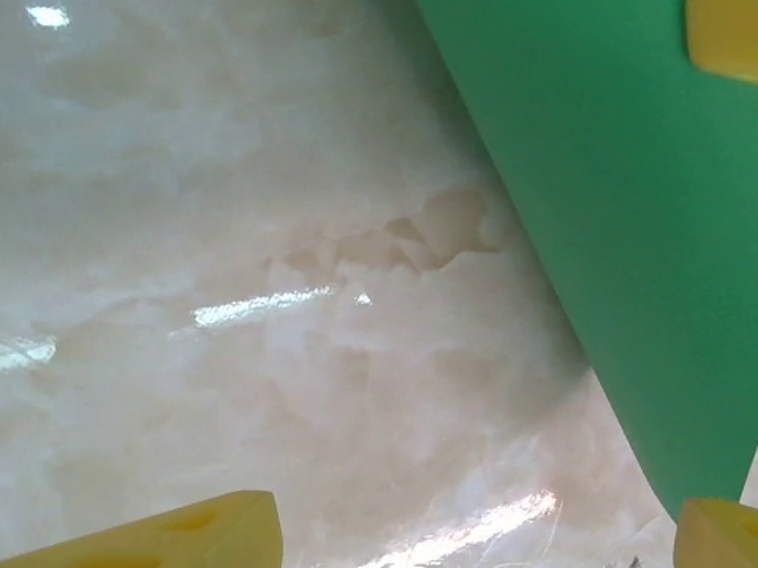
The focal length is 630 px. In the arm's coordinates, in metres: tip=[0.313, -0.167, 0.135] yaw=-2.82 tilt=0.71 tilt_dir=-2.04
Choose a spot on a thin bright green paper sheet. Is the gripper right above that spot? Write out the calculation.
Thin bright green paper sheet: pixel (679, 193)
Going straight down, the gripper lands at: (278, 412)
Error right in the picture ≈ 0.049 m
Error up in the picture ≈ 0.056 m
Picture right, in the arm's axes = (cos(yaw), sin(yaw)) = (cos(-2.82), sin(-2.82)) = (-0.949, -0.316)
Picture up, in the arm's axes = (-sin(yaw), cos(yaw)) = (0.316, -0.949)
Move = error right · picture right + error up · picture up = 0.049 · (-0.949, -0.316) + 0.056 · (0.316, -0.949) = (-0.029, -0.069) m
Target = tip + move = (0.313, -0.167) + (-0.029, -0.069) = (0.284, -0.236) m
Length of the move = √((-0.029)² + (-0.069)²) = 0.075 m
Lined up (within 0.02 m)? 0.075 ≥ 0.02, so no
